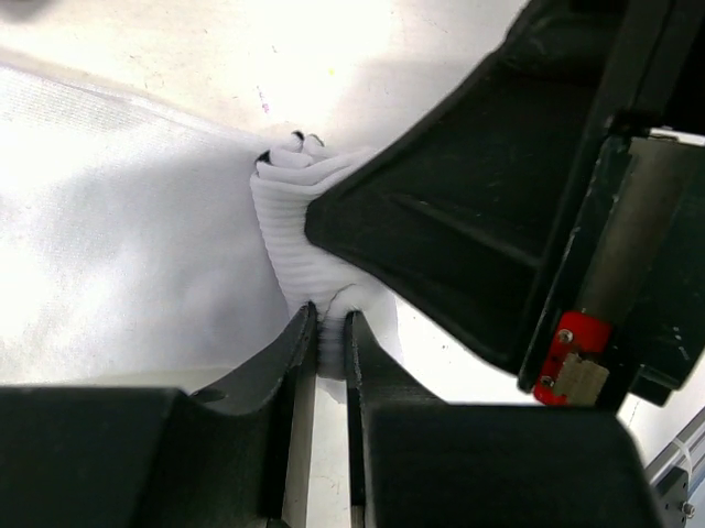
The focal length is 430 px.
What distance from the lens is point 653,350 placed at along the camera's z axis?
2.60 inches

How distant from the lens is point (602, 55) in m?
0.074

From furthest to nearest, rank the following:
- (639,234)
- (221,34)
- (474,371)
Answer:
(474,371) → (221,34) → (639,234)

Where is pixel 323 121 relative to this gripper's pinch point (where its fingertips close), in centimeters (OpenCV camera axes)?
(-0.5, -7.4, 1.7)

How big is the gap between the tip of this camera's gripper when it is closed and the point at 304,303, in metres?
0.011

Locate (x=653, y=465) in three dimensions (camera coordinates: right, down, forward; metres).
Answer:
(0.287, 0.189, 0.404)

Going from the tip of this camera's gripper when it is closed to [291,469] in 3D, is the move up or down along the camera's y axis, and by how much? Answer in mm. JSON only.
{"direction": "down", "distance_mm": 23}

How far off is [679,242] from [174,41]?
5.61 inches

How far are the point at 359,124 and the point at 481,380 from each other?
0.153 metres

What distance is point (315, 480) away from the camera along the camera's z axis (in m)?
0.184

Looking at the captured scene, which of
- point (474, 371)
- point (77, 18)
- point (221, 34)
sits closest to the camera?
point (77, 18)

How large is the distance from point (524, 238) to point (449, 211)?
0.020 meters

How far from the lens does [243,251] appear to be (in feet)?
0.507

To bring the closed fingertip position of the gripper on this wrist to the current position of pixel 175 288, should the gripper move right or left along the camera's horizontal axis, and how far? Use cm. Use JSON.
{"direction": "left", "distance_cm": 5.2}

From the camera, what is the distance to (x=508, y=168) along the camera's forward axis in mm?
95

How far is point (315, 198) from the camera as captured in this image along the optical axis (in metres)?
0.135

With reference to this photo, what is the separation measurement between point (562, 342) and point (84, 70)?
141 mm

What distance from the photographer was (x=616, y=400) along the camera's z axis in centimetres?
7.0

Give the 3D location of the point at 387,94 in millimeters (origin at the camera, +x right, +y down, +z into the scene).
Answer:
(15, -73, 181)

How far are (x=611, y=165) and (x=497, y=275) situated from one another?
39mm

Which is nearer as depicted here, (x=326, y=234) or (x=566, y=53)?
(x=566, y=53)

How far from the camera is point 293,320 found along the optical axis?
12.9 centimetres

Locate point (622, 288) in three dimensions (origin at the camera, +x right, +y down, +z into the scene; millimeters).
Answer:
(43, 3, 68)

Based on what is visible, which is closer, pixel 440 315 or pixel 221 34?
pixel 440 315

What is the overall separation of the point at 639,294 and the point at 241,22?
14.3cm

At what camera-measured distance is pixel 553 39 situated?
0.077 metres

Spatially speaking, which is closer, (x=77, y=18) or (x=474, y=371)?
(x=77, y=18)
